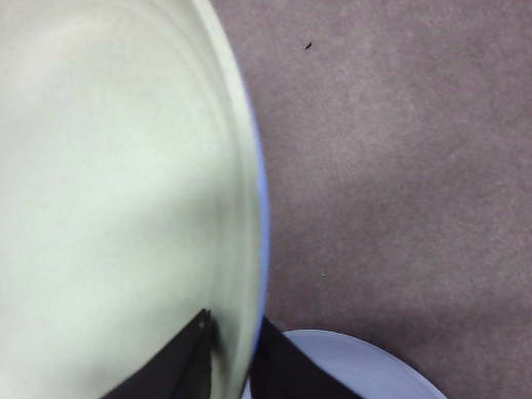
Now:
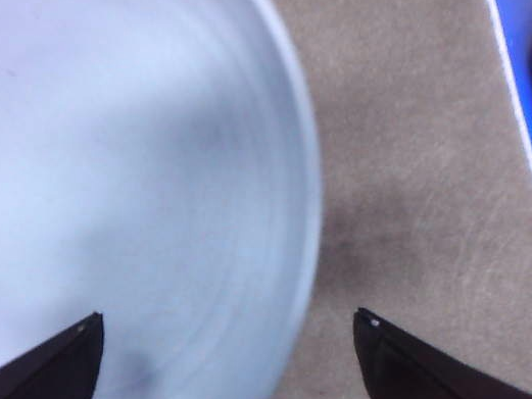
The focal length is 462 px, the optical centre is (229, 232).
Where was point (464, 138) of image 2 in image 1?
out of view
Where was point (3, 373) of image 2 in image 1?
on the gripper
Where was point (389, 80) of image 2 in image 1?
[517, 245]
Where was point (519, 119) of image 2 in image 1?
out of view
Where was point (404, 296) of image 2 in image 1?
out of view
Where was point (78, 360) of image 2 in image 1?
on the gripper
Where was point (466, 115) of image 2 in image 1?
out of view
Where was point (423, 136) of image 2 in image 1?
out of view
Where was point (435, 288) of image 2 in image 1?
out of view
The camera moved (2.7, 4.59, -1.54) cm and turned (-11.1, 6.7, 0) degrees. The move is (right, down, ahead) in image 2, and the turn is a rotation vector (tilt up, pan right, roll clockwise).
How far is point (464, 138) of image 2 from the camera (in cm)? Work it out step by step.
In image 1: out of view, so can't triangulate
Estimated depth ≈ 24.8 cm
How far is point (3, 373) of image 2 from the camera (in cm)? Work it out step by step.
In image 1: it moves with the camera, so can't triangulate
Estimated depth ≈ 9.4 cm
